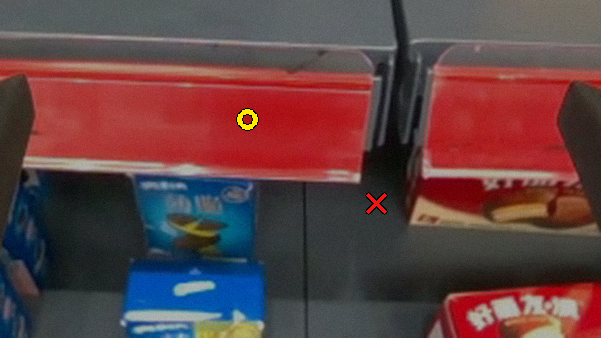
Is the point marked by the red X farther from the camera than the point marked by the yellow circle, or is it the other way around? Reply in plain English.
It's the point marked by the red X.
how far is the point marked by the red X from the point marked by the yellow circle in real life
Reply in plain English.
About 17.5 inches.
